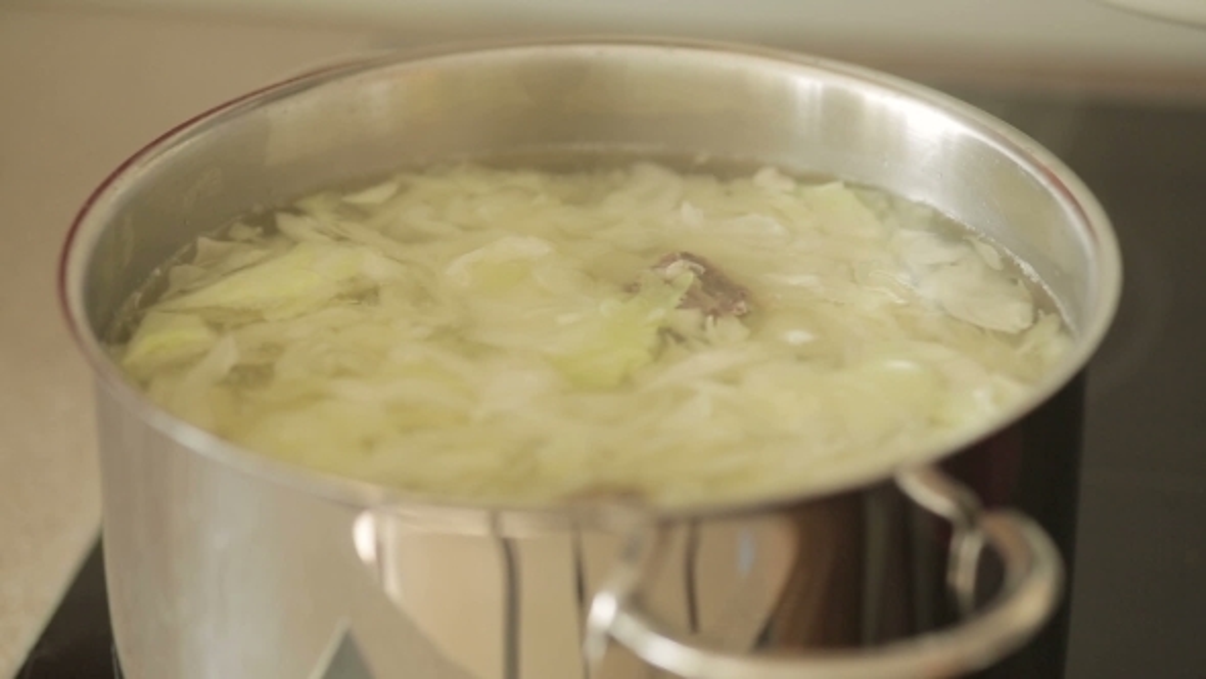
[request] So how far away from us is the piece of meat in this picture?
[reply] Close to 56.5 centimeters.
